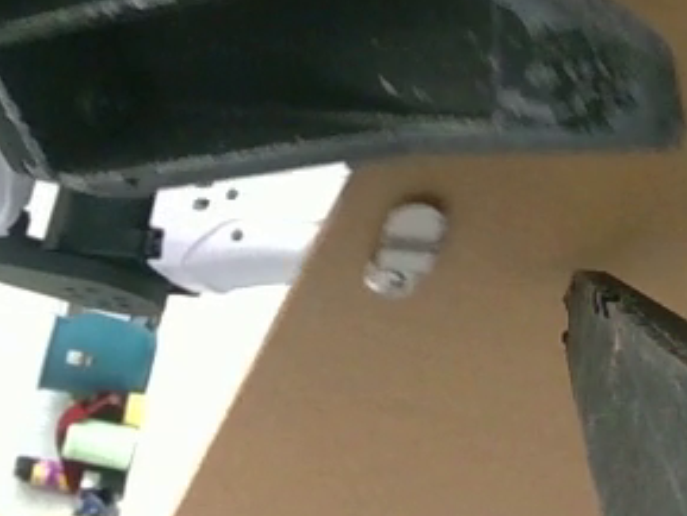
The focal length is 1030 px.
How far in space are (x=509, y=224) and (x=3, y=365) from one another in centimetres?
303.6

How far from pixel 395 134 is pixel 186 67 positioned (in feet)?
0.10

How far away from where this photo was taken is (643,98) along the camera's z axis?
10.1 cm

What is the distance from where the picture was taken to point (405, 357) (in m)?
0.16

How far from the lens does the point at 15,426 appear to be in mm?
2930

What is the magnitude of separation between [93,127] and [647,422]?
0.08m

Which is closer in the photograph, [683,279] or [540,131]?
[540,131]

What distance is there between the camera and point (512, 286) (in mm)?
153

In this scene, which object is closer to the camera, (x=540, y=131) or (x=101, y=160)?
(x=540, y=131)

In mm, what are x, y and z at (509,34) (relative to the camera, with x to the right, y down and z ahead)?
(17, -23, 103)

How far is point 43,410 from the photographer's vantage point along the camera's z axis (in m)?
2.94

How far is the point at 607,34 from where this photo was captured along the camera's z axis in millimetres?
98

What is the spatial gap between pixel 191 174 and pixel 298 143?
0.02 metres

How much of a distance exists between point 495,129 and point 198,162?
40mm

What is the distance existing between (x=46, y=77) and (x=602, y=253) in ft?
0.26

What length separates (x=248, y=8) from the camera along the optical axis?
11.9 cm

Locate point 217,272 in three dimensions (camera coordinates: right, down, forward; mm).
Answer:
(-55, 6, 446)

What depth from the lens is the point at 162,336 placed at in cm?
283.7

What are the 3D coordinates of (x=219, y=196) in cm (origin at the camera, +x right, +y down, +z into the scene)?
(-5.4, -2.7, 44.5)

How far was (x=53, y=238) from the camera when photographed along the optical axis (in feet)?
1.47
